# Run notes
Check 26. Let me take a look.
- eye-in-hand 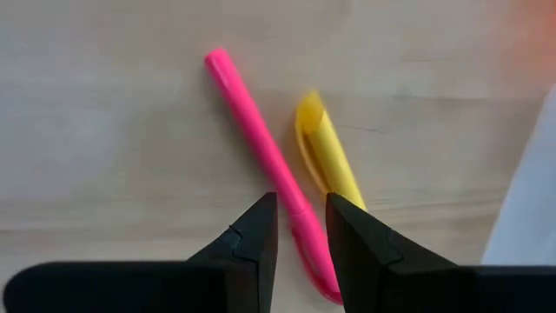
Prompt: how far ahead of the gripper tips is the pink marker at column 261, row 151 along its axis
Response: roughly 0.020 m

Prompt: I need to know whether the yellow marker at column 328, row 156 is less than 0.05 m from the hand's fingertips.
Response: yes

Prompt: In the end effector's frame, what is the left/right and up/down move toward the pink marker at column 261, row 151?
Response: left: 0.018 m, then up: 0.017 m

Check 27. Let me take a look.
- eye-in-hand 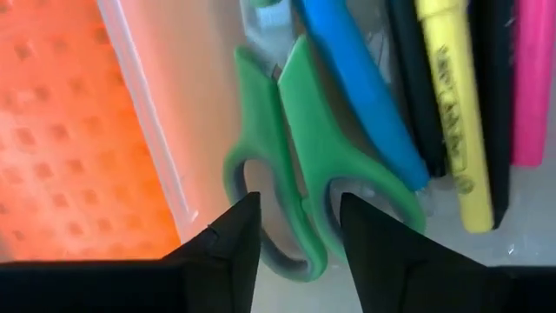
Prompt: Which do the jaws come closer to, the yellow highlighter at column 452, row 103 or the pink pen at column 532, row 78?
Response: the yellow highlighter

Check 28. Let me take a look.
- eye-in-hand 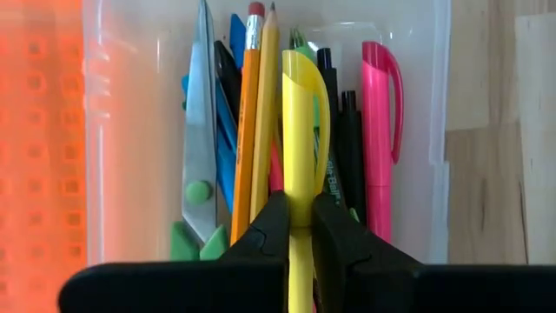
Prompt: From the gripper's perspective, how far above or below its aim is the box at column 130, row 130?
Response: up: 0.023 m

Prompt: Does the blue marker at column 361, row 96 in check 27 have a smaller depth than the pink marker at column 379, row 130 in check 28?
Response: yes

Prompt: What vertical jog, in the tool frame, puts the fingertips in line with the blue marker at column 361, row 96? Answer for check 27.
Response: up: 0.044 m

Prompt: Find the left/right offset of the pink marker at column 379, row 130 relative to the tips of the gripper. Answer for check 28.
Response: right: 0.030 m

